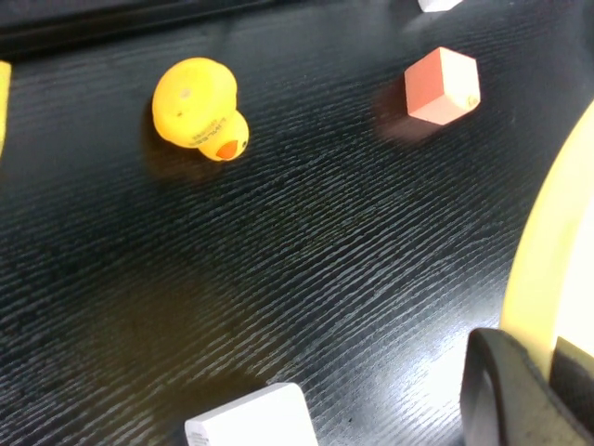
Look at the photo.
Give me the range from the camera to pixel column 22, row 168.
~28.2 centimeters
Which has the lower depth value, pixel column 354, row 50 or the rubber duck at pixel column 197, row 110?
The rubber duck at pixel column 197, row 110
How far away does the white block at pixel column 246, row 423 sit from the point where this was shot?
~27.1 centimeters
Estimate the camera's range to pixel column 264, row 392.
~29.2 centimeters
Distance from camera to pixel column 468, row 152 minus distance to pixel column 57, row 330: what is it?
~20.2 centimeters
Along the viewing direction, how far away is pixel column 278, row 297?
~33.6 centimeters
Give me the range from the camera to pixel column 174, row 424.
~28.4 centimeters
